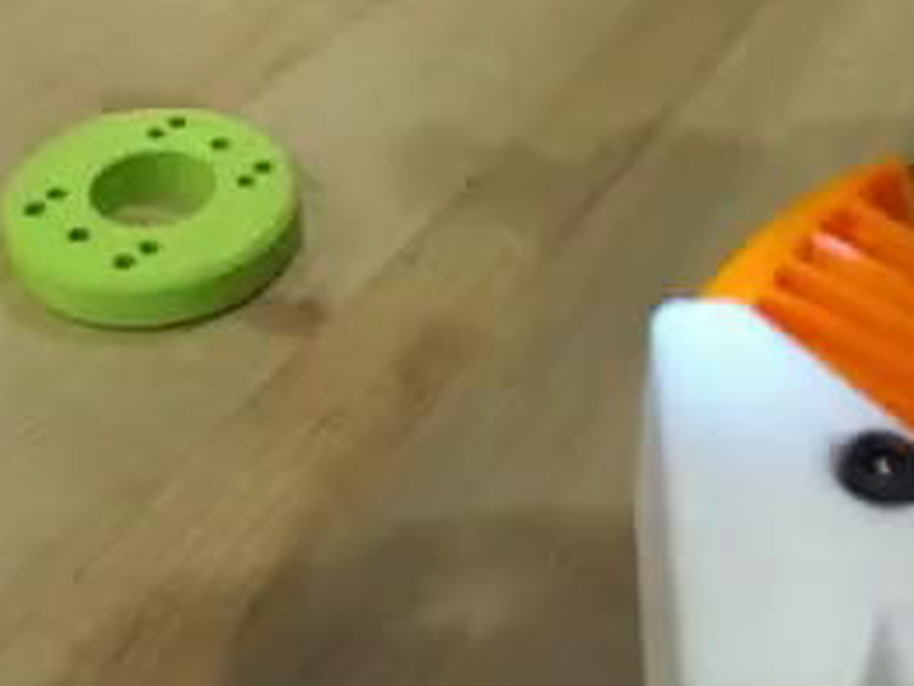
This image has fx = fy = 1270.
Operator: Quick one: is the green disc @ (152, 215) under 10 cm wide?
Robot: Yes.
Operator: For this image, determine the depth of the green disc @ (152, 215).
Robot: Somewhere near 41.4 cm.
